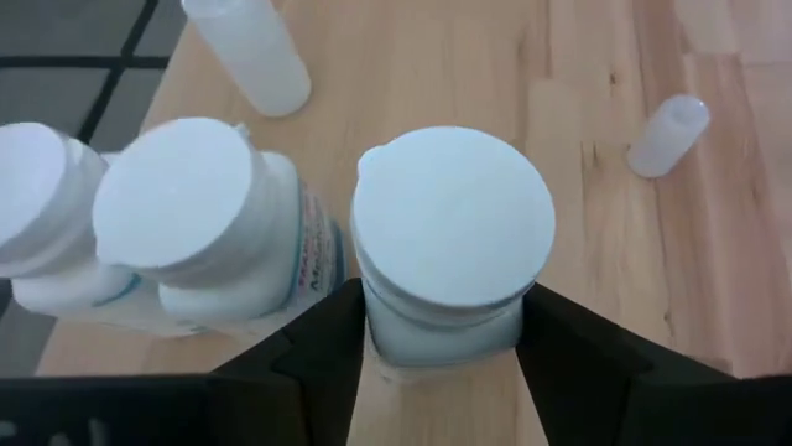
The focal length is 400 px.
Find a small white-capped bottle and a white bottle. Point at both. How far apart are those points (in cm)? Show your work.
Small white-capped bottle: at (452, 221), depth ≈ 7.7 cm
White bottle: at (210, 221), depth ≈ 8.5 cm
Gap across the image ≈ 5.0 cm
Depth gap = 8.5 − 7.7 = 0.8 cm
Total distance = √(gap across the image² + depth gap²) = √(5.0² + 0.8²) = 5.1 cm
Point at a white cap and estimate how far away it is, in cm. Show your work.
Location: (180, 205)
Edges: (158, 279), (213, 120)
Size in the image = √((213 − 158)² + (279 − 120)²) = 168 px
Actual size ≈ 3.9 cm
Depth = focal length × actual size ÷ size in the image = 400 × 3.9 ÷ 168 = 9.3 cm
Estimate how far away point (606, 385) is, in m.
0.062
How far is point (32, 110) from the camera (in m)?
1.547
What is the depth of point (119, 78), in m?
1.527
